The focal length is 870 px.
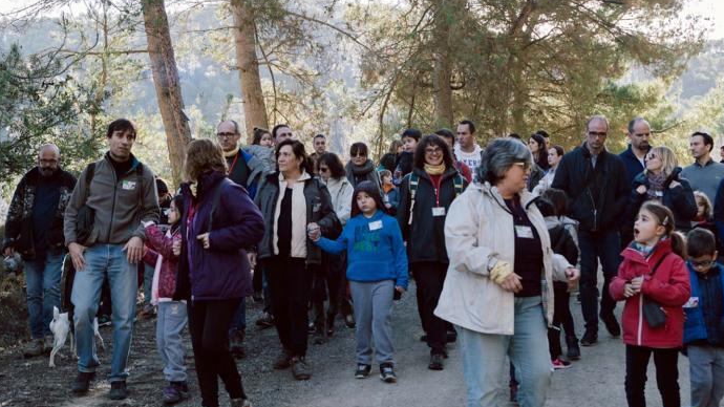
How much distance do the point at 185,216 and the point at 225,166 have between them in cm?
48

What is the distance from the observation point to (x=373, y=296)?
313 inches

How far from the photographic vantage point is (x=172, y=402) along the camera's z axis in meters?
7.35

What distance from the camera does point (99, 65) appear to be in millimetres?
15684

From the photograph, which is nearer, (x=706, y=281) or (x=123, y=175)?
(x=706, y=281)

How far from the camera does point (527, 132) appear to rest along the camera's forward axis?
20.5 meters

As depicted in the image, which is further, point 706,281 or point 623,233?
point 623,233

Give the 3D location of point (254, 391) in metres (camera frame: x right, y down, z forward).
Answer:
(-0.95, 1.66, 7.66)

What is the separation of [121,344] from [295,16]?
1096cm

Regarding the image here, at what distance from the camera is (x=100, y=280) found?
7.55m

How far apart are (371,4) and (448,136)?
11.3 metres

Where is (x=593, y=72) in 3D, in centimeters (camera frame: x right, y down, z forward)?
(524, -296, 1953)

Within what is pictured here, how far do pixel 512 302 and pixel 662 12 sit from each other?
1768cm

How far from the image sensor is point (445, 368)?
26.7 feet

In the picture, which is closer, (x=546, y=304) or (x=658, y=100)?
(x=546, y=304)

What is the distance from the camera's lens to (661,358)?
5583 mm

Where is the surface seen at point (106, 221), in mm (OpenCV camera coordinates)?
(-2182, 157, 7465)

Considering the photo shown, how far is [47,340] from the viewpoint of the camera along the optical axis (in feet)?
31.5

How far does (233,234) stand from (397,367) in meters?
2.85

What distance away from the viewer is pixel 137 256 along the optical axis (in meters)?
7.39

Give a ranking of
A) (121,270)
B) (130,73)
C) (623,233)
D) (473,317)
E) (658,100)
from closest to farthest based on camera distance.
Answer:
(473,317) → (121,270) → (623,233) → (130,73) → (658,100)

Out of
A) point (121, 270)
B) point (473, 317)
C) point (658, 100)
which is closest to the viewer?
point (473, 317)

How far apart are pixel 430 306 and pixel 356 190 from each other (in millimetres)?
1329
